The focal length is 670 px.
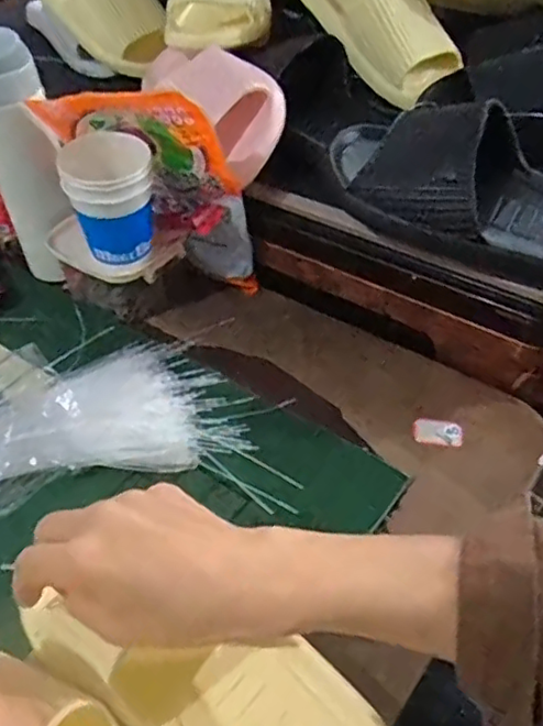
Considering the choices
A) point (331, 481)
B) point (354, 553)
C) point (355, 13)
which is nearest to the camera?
point (354, 553)

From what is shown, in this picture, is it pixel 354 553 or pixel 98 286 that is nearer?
pixel 354 553

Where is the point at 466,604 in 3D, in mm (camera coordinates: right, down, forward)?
(91, 112, 312)

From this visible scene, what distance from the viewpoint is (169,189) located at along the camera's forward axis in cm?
63.2

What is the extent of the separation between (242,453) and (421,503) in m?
0.13

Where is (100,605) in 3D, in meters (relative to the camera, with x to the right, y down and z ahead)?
(-0.081, 0.115, 0.324)

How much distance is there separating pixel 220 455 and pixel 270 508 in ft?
0.18

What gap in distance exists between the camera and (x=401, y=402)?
545mm

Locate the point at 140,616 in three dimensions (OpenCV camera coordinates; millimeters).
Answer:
(-61, 118, 317)

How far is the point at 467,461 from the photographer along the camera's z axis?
1.630 feet

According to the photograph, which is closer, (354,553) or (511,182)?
(354,553)

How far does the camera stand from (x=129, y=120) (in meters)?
0.54

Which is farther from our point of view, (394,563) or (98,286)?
(98,286)

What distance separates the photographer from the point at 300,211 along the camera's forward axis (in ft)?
1.91

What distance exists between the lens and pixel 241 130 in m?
0.58

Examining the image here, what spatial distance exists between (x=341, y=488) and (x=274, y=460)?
0.05 meters

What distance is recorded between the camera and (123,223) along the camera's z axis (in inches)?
22.56

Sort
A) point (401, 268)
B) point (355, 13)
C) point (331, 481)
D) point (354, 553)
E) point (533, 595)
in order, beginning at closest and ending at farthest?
point (533, 595) < point (354, 553) < point (331, 481) < point (401, 268) < point (355, 13)

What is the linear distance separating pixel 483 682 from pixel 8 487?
1.098 ft

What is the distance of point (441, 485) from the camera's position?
486 mm

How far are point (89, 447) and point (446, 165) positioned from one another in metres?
0.33

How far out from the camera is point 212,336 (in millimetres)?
620

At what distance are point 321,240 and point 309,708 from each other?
370mm
